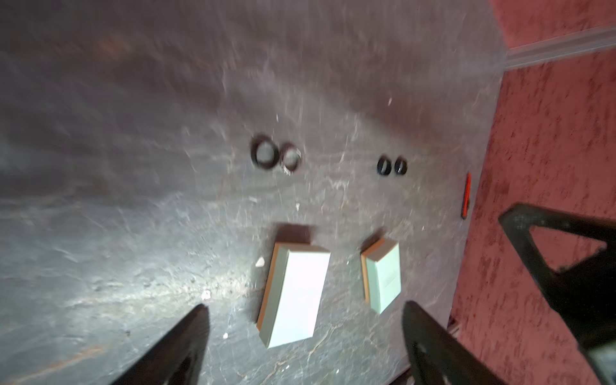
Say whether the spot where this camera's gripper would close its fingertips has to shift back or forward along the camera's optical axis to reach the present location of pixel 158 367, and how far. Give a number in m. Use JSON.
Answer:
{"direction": "back", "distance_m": 0.031}

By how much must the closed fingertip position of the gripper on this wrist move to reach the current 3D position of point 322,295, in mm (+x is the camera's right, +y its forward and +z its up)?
(21, 161, -66)

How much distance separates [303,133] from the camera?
0.672ft

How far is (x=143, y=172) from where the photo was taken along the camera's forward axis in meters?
0.14

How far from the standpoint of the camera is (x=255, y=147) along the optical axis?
0.18 m

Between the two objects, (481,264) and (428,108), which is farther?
(481,264)

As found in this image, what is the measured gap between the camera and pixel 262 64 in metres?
0.17

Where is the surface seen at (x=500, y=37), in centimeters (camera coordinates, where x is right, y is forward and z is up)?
(45.2, 50.0, 33.4)

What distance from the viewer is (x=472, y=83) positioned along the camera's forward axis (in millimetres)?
437

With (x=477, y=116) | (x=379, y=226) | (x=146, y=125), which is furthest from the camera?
(x=477, y=116)

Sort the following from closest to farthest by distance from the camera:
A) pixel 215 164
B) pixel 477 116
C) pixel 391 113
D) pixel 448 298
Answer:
pixel 215 164, pixel 391 113, pixel 477 116, pixel 448 298

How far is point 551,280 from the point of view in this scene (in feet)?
0.46

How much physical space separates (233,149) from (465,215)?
0.56 m

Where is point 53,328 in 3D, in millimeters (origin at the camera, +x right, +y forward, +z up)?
(-141, 120, -72)

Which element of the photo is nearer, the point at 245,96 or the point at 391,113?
the point at 245,96

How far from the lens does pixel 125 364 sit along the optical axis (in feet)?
0.47

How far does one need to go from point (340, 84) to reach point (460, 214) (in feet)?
1.53

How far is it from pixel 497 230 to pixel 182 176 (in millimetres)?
783

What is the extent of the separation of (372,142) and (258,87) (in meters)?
0.16

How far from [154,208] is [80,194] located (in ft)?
0.12

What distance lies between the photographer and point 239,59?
15.9 centimetres

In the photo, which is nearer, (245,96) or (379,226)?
(245,96)

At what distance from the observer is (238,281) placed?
18.6 centimetres

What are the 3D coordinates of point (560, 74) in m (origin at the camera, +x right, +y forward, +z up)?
(0.639, 0.540, 0.274)

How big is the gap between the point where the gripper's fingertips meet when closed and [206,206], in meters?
0.11

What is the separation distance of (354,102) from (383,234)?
181 millimetres

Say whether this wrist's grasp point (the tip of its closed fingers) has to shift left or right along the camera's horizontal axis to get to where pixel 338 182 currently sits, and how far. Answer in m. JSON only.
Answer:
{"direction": "right", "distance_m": 0.037}
